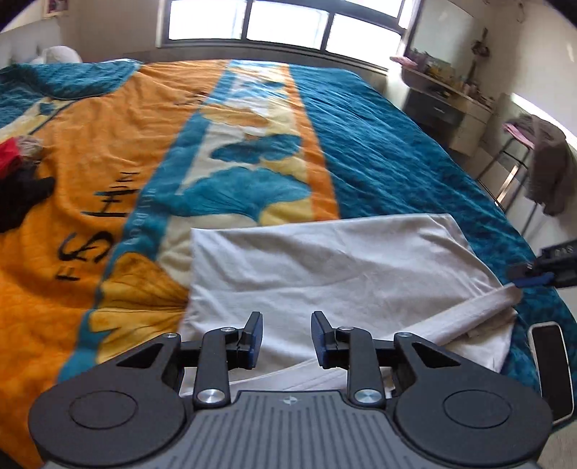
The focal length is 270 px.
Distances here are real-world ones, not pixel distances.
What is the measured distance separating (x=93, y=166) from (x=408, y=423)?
0.567 metres

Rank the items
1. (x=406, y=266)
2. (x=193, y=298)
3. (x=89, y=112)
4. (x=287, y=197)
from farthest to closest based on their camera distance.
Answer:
(x=89, y=112) → (x=287, y=197) → (x=406, y=266) → (x=193, y=298)

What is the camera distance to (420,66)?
1.580 m

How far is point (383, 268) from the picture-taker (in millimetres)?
316

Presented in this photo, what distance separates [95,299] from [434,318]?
36.2cm

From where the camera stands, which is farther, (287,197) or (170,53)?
(170,53)

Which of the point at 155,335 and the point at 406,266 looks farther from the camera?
the point at 406,266

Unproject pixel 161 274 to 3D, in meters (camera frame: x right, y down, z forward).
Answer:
(-0.148, 0.023, 0.278)

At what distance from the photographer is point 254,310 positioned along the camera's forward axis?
0.833ft

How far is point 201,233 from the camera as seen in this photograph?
30.4cm

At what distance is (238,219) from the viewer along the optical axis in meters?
0.343

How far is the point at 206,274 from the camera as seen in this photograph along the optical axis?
0.884 ft

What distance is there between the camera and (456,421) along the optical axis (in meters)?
0.044

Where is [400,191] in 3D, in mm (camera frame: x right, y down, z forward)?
(202, -115, 459)

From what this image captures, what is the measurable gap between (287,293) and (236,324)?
0.064m

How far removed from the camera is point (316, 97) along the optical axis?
32.57 inches

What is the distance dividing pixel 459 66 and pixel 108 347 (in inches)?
111.86

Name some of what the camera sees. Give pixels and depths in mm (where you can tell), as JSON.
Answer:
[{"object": "long folded strip", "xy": [469, 318], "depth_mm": 239}, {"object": "desk", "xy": [444, 105], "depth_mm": 1593}, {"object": "white garment", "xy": [325, 267], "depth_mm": 304}, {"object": "phone", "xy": [552, 368]}]
